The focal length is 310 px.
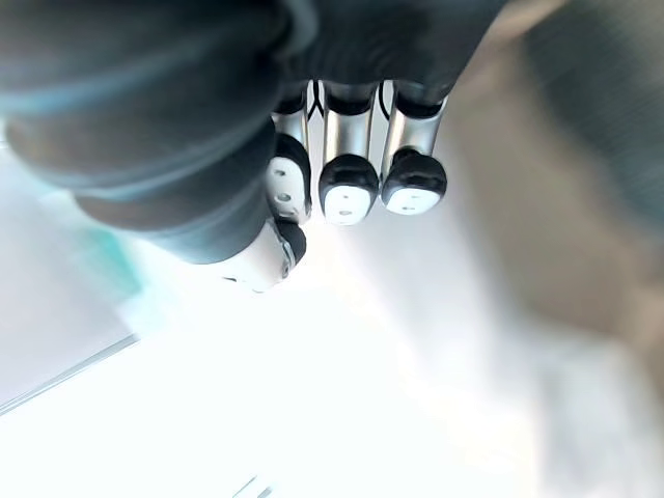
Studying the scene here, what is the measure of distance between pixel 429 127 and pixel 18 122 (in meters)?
0.099

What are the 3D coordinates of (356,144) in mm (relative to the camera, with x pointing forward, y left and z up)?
(109, -11, 41)

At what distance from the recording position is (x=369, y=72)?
66 mm

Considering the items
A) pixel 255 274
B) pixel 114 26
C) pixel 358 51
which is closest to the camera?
pixel 114 26

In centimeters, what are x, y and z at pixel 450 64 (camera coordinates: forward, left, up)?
(6.9, -2.8, 4.3)

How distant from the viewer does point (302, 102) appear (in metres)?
0.099

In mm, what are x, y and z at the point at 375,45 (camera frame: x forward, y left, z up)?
(60, -10, 41)

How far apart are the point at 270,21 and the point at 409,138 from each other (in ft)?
0.218

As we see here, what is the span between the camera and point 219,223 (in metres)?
0.066

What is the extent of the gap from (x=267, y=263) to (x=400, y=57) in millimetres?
62

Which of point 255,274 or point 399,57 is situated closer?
point 399,57

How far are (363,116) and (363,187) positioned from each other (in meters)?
0.023

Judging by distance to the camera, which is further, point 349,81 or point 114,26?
point 349,81

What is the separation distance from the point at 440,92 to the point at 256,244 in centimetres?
6.5

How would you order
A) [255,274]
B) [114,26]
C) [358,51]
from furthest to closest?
1. [255,274]
2. [358,51]
3. [114,26]

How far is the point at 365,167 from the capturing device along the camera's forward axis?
107mm

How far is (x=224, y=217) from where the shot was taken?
6.5 centimetres

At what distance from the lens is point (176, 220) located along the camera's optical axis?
60mm

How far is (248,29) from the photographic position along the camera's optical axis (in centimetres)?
4.6

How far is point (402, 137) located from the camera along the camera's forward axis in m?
0.105

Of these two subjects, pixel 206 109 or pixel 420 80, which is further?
pixel 420 80

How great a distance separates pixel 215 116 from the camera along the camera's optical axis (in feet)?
0.165
